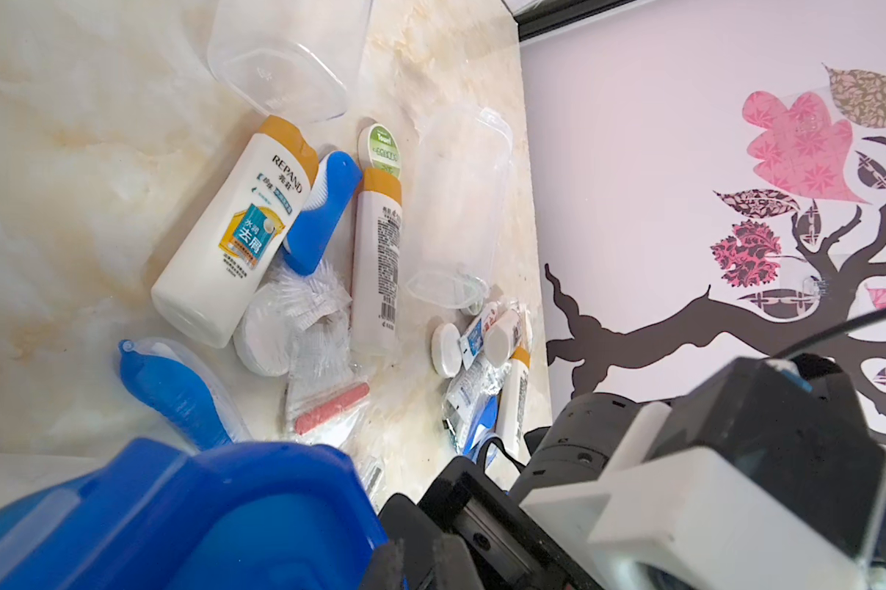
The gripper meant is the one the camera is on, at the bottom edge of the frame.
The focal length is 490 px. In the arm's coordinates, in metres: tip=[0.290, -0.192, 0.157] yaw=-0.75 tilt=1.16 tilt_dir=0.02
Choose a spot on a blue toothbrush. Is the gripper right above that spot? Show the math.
Blue toothbrush: at (322, 213)
Going straight down, the gripper lands at: (44, 500)
Offset right in the picture ≈ 0.124 m
Offset up in the picture ≈ 0.138 m
Picture right, in the arm's axes = (cos(yaw), sin(yaw)) = (cos(-0.75), sin(-0.75)) = (0.732, -0.682)
Picture up, in the arm's axes = (-sin(yaw), cos(yaw)) = (0.682, 0.732)
Move = offset right × picture right + offset up × picture up = 0.124 × (0.732, -0.682) + 0.138 × (0.682, 0.732) = (0.185, 0.016) m
Goal = tip + move = (0.290, -0.192) + (0.185, 0.016) = (0.475, -0.176) m
Length of the move = √(0.185² + 0.016²) = 0.186 m
Lined up (within 0.02 m)? 0.186 ≥ 0.02, so no
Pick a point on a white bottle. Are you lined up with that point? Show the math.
White bottle: at (235, 227)
Going straight down, the gripper lands at: (44, 500)
Offset right in the picture ≈ 0.053 m
Offset up in the picture ≈ 0.105 m
Picture right, in the arm's axes = (cos(yaw), sin(yaw)) = (cos(-0.75), sin(-0.75)) = (0.732, -0.682)
Picture up, in the arm's axes = (-sin(yaw), cos(yaw)) = (0.682, 0.732)
Move = offset right × picture right + offset up × picture up = 0.053 × (0.732, -0.682) + 0.105 × (0.682, 0.732) = (0.110, 0.041) m
Goal = tip + move = (0.290, -0.192) + (0.110, 0.041) = (0.400, -0.151) m
Length of the move = √(0.110² + 0.041²) = 0.117 m
Lined up (within 0.02 m)? 0.117 ≥ 0.02, so no
